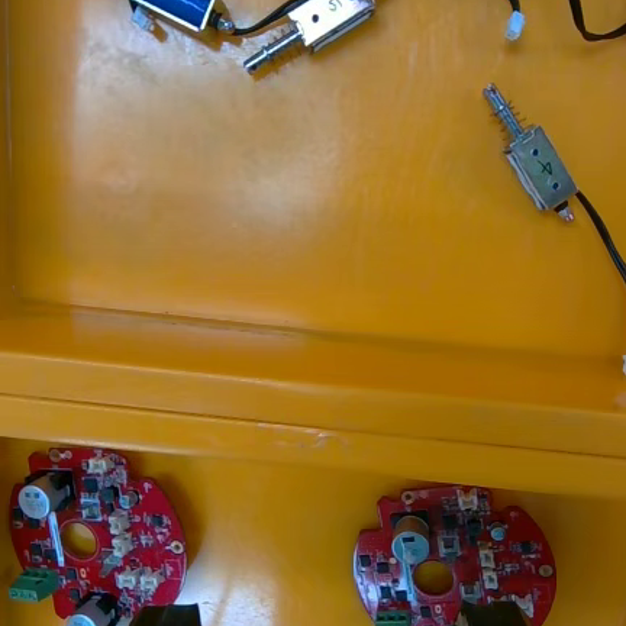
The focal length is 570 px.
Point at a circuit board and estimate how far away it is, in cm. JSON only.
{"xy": [477, 551], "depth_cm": 25.4}
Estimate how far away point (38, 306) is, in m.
0.246
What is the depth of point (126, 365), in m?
0.188
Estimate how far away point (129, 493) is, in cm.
25.3
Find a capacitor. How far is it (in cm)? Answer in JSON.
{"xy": [93, 619], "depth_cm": 25.6}
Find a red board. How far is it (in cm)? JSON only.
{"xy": [158, 538], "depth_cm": 25.6}
